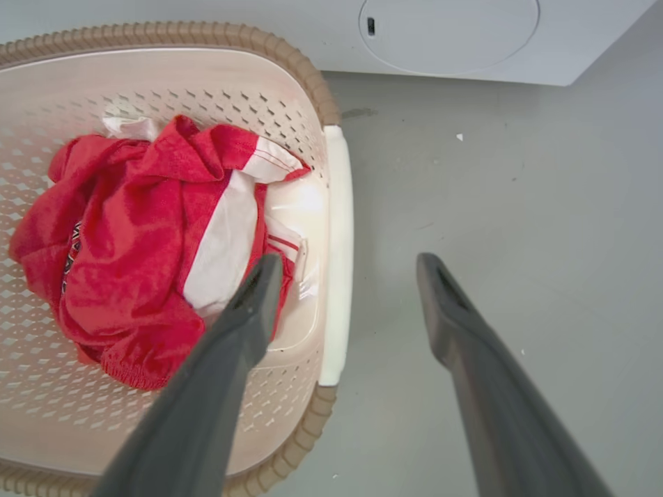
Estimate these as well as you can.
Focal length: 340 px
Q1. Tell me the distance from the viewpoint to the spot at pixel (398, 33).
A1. 252 mm.

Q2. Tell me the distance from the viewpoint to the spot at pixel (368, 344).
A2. 313 mm.

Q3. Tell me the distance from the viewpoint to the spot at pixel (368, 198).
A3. 326 mm.

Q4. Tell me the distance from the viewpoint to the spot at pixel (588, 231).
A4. 296 mm.

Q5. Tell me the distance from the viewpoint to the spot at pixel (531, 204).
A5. 305 mm.

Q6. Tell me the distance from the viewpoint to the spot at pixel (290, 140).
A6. 287 mm.

